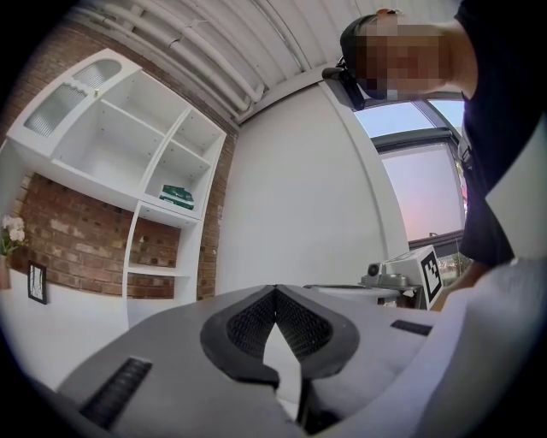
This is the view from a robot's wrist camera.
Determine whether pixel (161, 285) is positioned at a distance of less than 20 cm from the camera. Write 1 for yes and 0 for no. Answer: 0
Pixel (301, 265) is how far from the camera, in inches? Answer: about 24.0 in
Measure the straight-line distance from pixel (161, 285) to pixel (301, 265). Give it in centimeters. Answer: about 82.6 cm
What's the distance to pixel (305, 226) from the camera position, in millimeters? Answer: about 658 mm
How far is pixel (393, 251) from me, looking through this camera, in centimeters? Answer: about 41.0 cm
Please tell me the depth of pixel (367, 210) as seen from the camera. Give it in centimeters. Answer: about 51.6 cm
